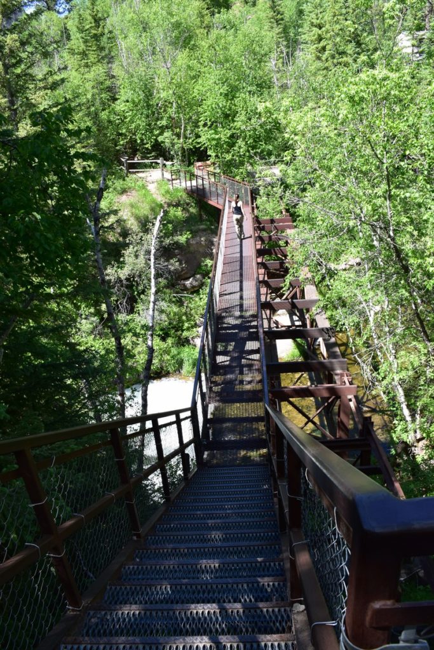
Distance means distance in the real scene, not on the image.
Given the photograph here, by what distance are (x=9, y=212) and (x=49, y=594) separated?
4.77 metres

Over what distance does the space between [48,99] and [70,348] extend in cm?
1664

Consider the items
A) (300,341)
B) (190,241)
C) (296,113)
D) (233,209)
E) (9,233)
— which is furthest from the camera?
(190,241)

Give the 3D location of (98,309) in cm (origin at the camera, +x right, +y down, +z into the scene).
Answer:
(-454, -60, 1712)

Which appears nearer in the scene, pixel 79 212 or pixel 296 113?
pixel 79 212

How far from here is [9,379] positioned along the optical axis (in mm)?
7473

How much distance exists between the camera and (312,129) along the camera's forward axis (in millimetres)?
14195

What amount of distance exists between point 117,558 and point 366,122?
9.88 metres

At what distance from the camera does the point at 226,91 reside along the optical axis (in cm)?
2741

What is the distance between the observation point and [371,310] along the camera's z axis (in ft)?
37.7

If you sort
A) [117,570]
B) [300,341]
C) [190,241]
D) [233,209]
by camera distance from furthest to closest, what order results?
[190,241]
[300,341]
[233,209]
[117,570]

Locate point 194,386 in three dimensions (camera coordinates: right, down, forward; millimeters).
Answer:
(-449, 1251, 9047)

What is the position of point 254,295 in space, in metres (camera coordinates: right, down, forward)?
(1.23, -0.97, 14.69)

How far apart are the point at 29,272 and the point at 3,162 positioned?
5.60ft

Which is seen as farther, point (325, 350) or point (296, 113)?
point (296, 113)

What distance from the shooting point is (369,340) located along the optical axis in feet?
47.7

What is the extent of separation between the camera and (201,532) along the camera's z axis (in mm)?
4789

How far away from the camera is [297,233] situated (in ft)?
44.3

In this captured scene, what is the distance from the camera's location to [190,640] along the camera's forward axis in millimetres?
2447

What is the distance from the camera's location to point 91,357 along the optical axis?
8.70m

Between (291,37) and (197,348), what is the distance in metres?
47.7

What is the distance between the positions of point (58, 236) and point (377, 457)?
6.34 metres

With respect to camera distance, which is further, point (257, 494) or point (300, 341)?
point (300, 341)
